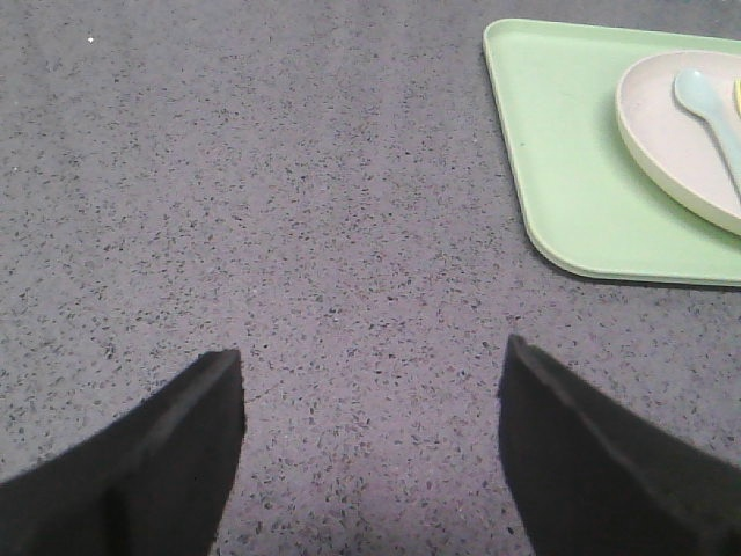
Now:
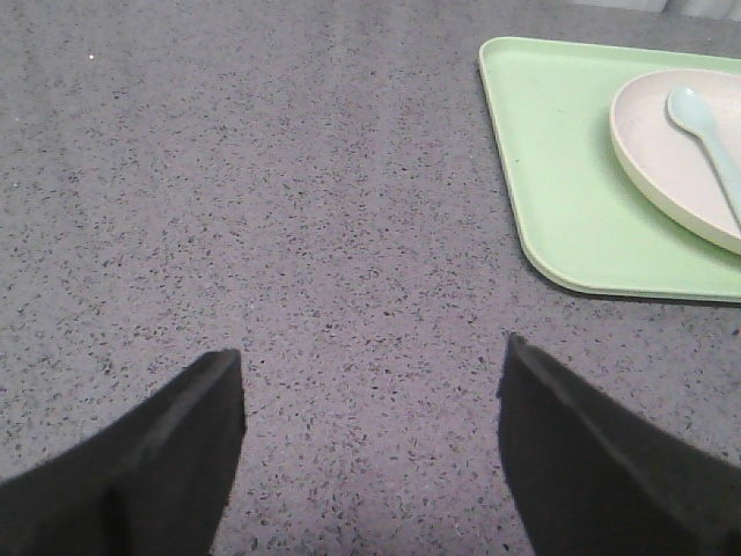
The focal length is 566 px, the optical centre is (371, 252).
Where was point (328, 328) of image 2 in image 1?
[331, 313]
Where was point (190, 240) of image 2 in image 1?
[192, 224]
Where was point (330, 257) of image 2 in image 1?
[333, 242]
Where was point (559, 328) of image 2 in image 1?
[564, 313]
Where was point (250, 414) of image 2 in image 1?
[253, 398]
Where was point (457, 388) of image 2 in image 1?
[461, 373]
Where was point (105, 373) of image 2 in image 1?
[108, 357]
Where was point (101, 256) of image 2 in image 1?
[102, 240]
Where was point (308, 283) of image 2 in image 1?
[311, 267]
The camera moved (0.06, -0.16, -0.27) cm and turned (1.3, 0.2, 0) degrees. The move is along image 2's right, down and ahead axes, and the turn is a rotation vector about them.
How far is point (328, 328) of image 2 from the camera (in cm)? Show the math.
Same point in image 1: (331, 313)
Lens distortion: small
Without the rotation = (331, 313) rotated by (-1.3, -0.2, 0) degrees = (329, 326)
Parallax in y = 326 − 328 = -2 px, too small to triangulate
Depth by eye ≈ 28.5 cm
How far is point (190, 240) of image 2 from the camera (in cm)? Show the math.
Same point in image 1: (192, 224)
Lens distortion: small
Without the rotation = (192, 224) rotated by (-1.3, -0.2, 0) degrees = (190, 237)
Parallax in y = 237 − 240 = -3 px, too small to triangulate
Depth by eye ≈ 31.3 cm
